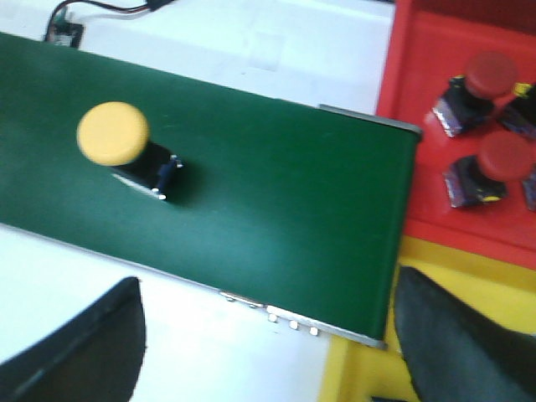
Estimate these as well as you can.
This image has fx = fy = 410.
Tell me whether the yellow tray at (377,368) is left or right of the end effector.

Right

What left-right shift would put the TCP in line with the red tray at (429,167)? A rough figure will do.

14 cm right

To aim straight at the yellow tray at (377,368), how far up or down in the gripper's frame should the gripper travel? A rough figure will do.

17 cm down

In gripper-forward terms, how far away is the yellow tray at (377,368) from the tips? A rough figure will do.

About 16 cm

tcp to the red tray at (429,167) along the approach axis, how far
A rough figure will do.

About 26 cm

